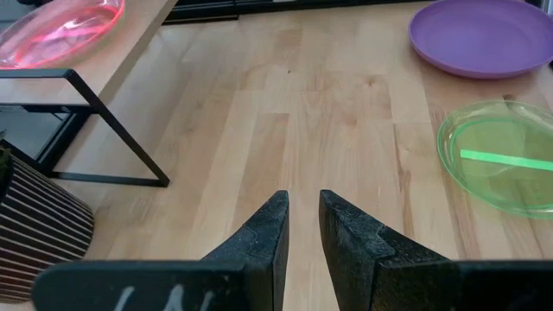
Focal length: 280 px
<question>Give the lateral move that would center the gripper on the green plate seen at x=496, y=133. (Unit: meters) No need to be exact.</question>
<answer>Right: 0.25 meters.</answer>
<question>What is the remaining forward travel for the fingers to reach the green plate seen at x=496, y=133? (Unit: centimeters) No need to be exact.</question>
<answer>23 centimeters.</answer>
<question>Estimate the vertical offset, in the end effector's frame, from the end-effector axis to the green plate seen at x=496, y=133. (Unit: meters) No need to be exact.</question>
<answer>Down: 0.03 meters.</answer>
